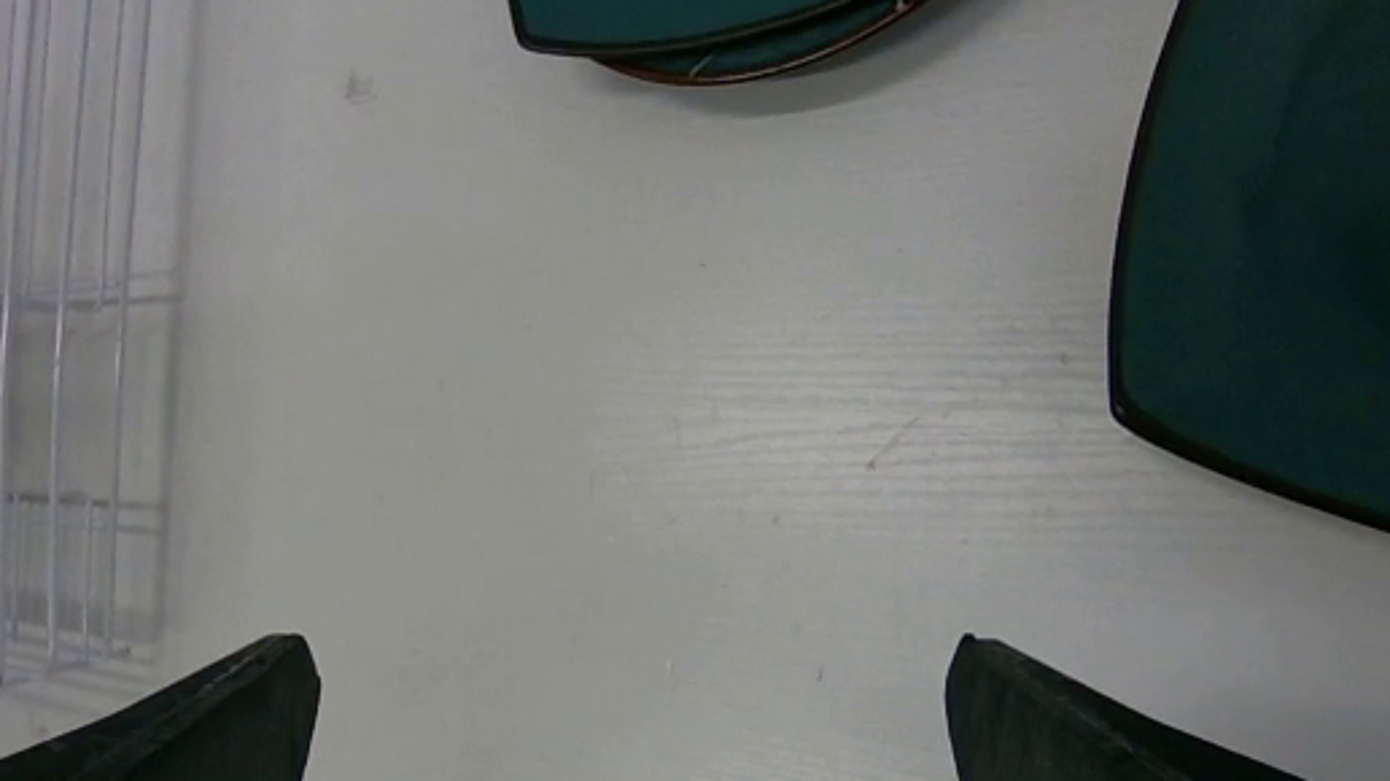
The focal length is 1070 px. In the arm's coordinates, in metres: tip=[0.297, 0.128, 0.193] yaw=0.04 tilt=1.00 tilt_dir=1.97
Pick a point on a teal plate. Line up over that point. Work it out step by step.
Teal plate: at (1307, 232)
Spot straight below the gripper: (945, 605)
Offset right in the image ≈ 0.093 m
Offset up in the image ≈ 0.089 m
Image right, in the arm's axes = (cos(yaw), sin(yaw)) = (cos(0.04), sin(0.04)) = (0.999, 0.040)
Image up, in the arm's axes = (-sin(yaw), cos(yaw)) = (-0.040, 0.999)
Move = offset right · image right + offset up · image up = 0.093 · (0.999, 0.040) + 0.089 · (-0.040, 0.999) = (0.089, 0.093) m
Goal = tip + move = (0.297, 0.128) + (0.089, 0.093) = (0.386, 0.221) m
Length of the move = √(0.089² + 0.093²) = 0.129 m
Already lined up (within 0.02 m)? 0.129 ≥ 0.02, so no
